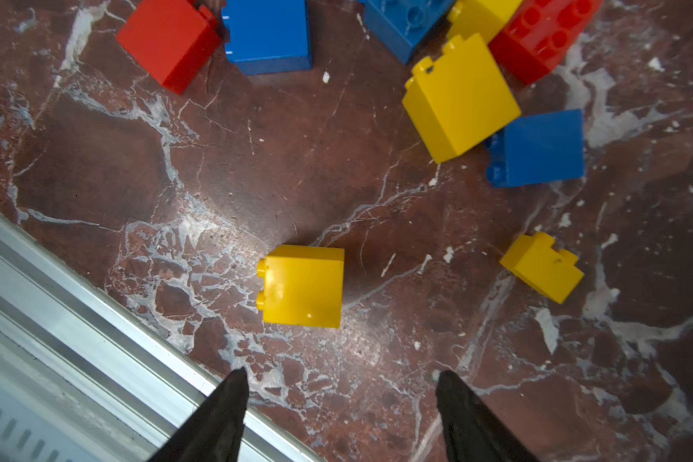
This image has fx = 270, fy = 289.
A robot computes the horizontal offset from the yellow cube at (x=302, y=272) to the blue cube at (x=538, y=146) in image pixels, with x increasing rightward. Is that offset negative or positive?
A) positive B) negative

A) positive

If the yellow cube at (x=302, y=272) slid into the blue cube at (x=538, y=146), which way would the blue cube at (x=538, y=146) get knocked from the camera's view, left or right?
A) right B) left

A) right

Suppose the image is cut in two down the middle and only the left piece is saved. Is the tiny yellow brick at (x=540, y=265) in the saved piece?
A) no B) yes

A) no

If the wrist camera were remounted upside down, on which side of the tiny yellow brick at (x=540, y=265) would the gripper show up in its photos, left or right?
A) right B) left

A) right

